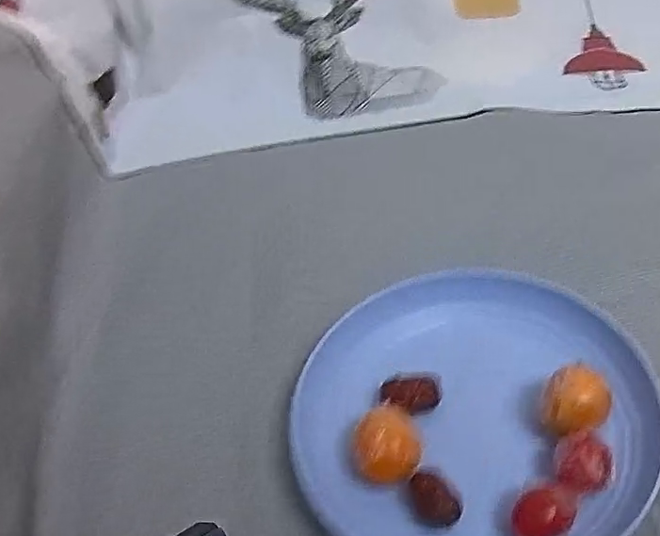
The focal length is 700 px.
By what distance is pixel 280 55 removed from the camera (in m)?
0.613

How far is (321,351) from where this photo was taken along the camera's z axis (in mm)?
385

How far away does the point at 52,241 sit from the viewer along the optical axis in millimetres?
452

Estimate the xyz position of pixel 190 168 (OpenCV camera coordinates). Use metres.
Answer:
(-0.115, -0.083, 0.564)

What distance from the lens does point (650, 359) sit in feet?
1.251

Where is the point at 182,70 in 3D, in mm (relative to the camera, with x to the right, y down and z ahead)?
(-138, -180, 612)

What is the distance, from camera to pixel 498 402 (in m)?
0.370

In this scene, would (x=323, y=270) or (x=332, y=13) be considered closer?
(x=323, y=270)

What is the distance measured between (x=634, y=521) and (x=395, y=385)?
5.68 inches

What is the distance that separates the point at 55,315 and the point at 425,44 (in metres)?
0.389

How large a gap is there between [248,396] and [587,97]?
15.28 inches

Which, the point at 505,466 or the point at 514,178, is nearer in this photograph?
the point at 505,466

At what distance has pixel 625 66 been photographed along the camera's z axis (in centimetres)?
58.9

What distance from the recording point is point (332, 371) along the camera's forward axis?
38.7 centimetres

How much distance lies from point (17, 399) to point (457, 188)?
1.082ft

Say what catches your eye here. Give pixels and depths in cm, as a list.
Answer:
- red tomato (539, 512): 30.4 cm
- blue plate (332, 382): 38.4 cm

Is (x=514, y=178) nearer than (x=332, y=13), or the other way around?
(x=514, y=178)

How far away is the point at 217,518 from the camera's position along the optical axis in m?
0.349
